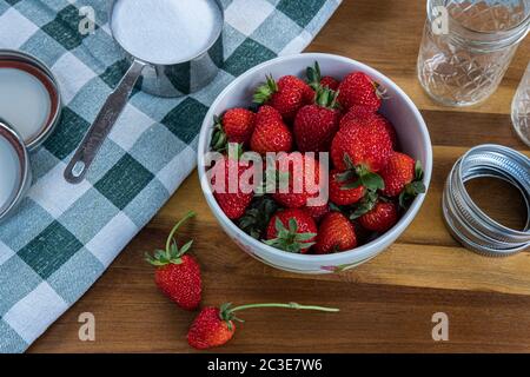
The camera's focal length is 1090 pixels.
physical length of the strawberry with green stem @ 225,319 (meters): 0.109
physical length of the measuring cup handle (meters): 0.108
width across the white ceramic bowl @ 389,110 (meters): 0.170
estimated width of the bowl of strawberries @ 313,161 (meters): 0.165
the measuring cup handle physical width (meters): 0.014
